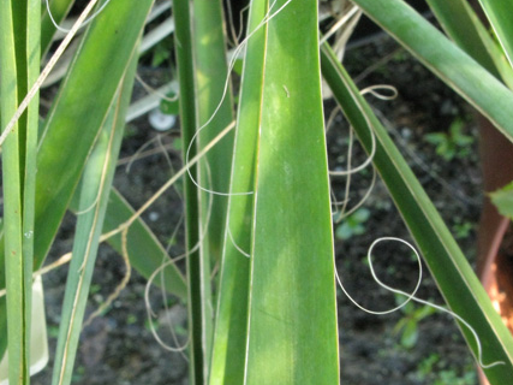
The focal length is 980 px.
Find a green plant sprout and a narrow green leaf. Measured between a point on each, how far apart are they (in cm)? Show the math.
Green plant sprout: pixel (452, 141), depth ≈ 88.5 cm
Narrow green leaf: pixel (85, 259), depth ≈ 49.9 cm
Difference in the image plane ≈ 27.5 cm
Depth difference = 88.5 - 49.9 = 38.6 cm
Total distance = sqrt(difference in the image plane^2 + depth difference^2) = sqrt(27.5^2 + 38.6^2) = 47.4 cm
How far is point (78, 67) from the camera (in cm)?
47.3
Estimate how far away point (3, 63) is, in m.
0.426
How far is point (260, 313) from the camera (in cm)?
41.4
